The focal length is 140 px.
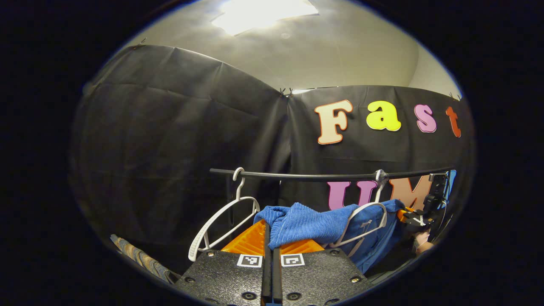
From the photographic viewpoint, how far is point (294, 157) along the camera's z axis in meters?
0.99

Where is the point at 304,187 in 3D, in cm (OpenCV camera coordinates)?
(22.8, 25.9, 90.4)

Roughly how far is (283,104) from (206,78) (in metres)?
0.72

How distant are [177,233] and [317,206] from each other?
2.691 feet

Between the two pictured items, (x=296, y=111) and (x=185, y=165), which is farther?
(x=296, y=111)

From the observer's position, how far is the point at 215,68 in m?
0.56

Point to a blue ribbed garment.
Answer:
(310, 225)

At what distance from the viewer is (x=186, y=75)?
43.6 centimetres

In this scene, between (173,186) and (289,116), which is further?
(289,116)

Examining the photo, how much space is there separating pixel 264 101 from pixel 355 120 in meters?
0.63

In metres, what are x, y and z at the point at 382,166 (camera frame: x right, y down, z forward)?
(0.621, 0.075, 0.568)

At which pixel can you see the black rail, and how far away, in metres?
(323, 176), 0.271 metres

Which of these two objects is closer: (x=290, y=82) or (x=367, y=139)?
(x=367, y=139)

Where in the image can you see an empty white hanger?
(225, 223)

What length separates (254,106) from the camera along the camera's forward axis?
79.8cm

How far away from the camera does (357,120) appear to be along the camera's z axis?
711mm

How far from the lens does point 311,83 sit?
1127 millimetres

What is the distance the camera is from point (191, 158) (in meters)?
0.47

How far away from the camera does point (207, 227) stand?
0.18 m

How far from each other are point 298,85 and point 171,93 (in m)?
1.15
